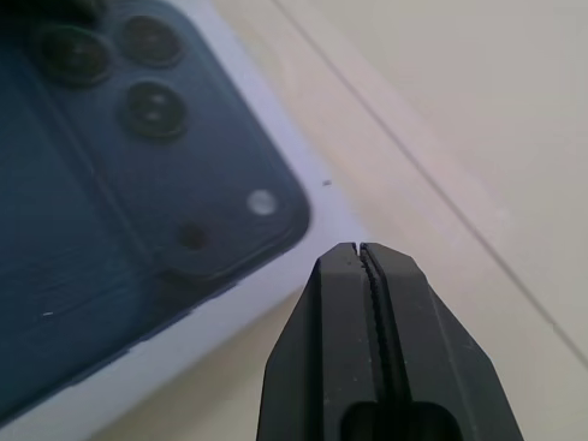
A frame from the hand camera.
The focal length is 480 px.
Need to know the nearer one: the point at (170, 73) or the point at (379, 410).
(A) the point at (170, 73) (B) the point at (379, 410)
Answer:
(B)
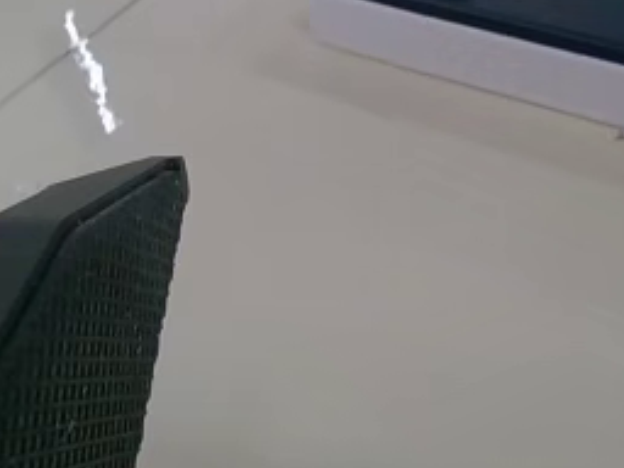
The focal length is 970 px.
Need to know the nearer one: the point at (67, 28) or the point at (386, 154).
(A) the point at (386, 154) (B) the point at (67, 28)
Answer:
(A)
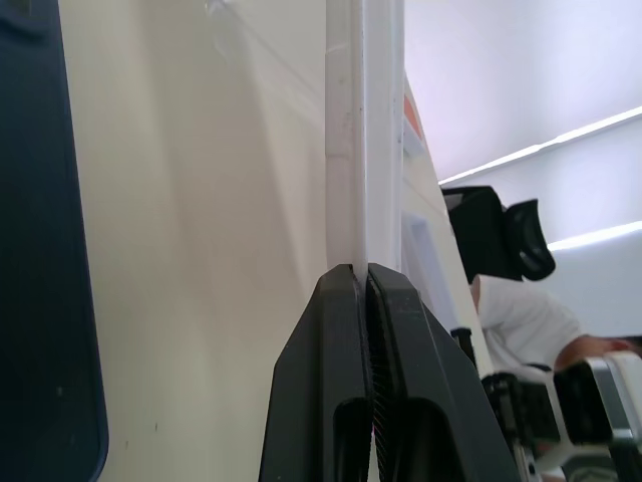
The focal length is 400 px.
Need to know the nearer one: the point at (473, 371) or the point at (278, 248).
(A) the point at (278, 248) (B) the point at (473, 371)
Answer:
(B)
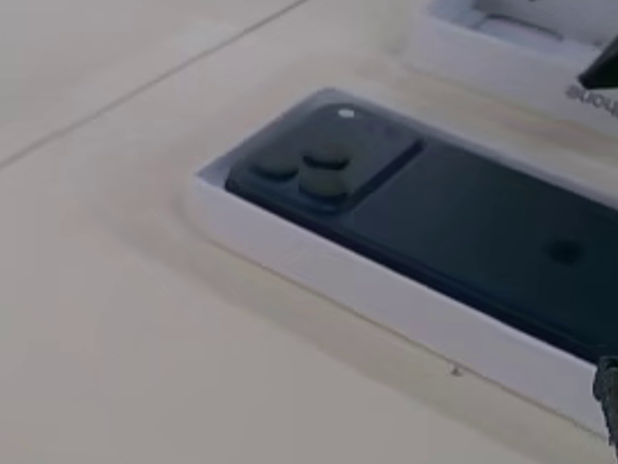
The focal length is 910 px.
Need to know the nearer one: the point at (258, 343) or the point at (19, 111).
(A) the point at (258, 343) (B) the point at (19, 111)
Answer:
(A)
